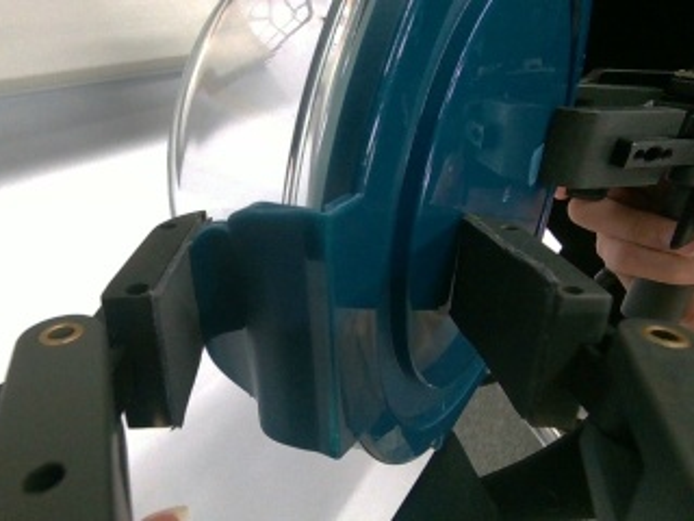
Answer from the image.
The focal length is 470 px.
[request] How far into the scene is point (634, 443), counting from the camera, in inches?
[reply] 2.7 in
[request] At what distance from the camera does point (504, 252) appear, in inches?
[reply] 3.8 in
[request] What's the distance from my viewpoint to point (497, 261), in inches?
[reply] 3.9 in
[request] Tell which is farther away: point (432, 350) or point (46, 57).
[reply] point (46, 57)
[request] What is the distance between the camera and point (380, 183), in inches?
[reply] 3.4 in
